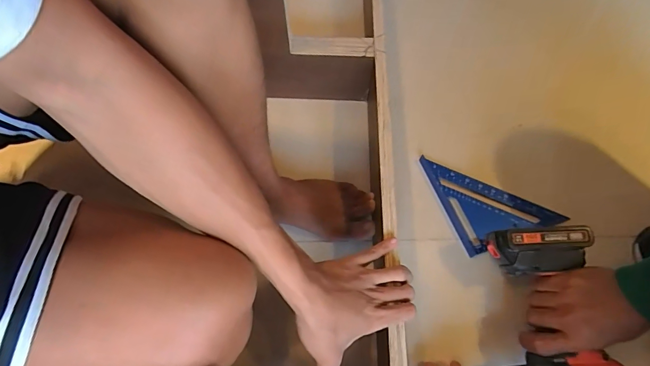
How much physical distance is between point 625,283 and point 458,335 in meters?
0.22

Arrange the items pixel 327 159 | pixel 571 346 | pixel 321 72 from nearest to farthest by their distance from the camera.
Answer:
1. pixel 571 346
2. pixel 321 72
3. pixel 327 159

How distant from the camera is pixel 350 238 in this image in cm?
55.8

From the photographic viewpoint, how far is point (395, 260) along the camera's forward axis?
455 millimetres

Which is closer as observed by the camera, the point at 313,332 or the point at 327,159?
the point at 313,332

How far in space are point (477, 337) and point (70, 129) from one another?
553 mm

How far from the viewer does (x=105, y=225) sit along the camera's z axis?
0.30 metres

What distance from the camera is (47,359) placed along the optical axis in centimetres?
24.2

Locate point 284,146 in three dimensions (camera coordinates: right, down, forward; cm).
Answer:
(-7.2, -6.5, 65.3)

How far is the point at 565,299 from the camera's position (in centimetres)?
44.2

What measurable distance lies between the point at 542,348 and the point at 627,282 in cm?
12.3

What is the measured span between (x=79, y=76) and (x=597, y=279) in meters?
0.55

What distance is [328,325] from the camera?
36.7 centimetres

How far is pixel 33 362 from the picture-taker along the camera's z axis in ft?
0.79

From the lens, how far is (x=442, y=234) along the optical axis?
581 millimetres

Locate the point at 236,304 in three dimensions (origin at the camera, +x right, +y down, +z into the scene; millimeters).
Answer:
(-69, 94, 286)

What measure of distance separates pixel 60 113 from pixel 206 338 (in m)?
0.18

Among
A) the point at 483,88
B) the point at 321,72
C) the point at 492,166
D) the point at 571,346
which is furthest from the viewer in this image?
the point at 483,88

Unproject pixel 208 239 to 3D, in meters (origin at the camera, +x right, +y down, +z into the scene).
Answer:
(-0.099, 0.048, 0.312)

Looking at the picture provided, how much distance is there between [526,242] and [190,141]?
41.5 centimetres

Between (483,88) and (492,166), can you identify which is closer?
(492,166)

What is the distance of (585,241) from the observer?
1.474ft
